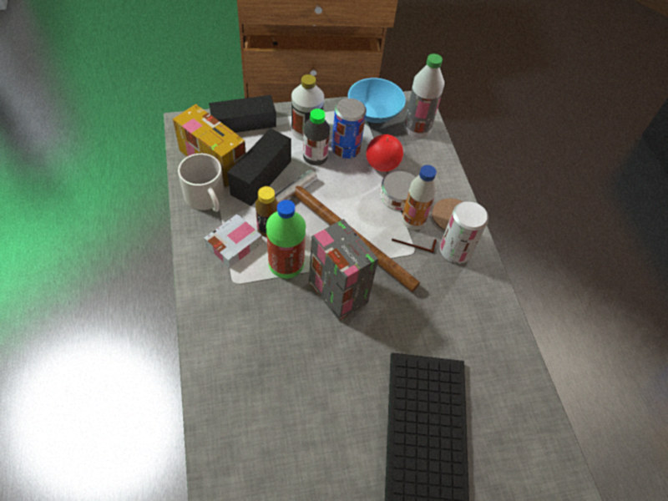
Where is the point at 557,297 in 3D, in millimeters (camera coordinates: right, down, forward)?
(776, 164, 2040)

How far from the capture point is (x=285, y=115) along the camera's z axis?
1.36 meters

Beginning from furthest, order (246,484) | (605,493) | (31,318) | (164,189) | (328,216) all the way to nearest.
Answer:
1. (164,189)
2. (31,318)
3. (605,493)
4. (328,216)
5. (246,484)

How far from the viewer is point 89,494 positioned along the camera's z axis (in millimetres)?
1594

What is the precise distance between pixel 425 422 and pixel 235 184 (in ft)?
1.92

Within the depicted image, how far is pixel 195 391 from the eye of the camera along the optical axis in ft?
3.25

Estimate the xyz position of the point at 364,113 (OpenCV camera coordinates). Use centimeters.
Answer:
(6.3, -28.1, 121.1)

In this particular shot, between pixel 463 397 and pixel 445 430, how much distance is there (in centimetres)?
6.9

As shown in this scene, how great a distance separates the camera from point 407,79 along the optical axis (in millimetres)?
2619

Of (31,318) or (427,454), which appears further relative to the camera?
(31,318)

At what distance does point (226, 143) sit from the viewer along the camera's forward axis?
3.850ft

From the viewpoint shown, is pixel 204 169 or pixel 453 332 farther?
pixel 204 169

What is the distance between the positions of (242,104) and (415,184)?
452 mm

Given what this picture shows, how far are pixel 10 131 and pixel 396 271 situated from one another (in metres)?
1.89

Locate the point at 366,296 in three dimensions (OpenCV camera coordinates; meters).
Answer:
(0.058, 0.083, 1.067)

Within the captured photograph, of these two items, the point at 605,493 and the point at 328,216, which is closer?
the point at 328,216

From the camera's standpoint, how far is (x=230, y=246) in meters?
1.12

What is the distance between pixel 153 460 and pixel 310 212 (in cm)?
92.5

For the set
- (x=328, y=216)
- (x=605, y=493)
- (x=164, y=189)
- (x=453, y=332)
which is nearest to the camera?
(x=453, y=332)

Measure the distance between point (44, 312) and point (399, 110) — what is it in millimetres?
1313

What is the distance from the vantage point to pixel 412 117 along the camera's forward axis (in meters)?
1.31

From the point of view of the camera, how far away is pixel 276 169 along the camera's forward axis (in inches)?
48.64

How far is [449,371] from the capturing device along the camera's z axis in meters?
1.02
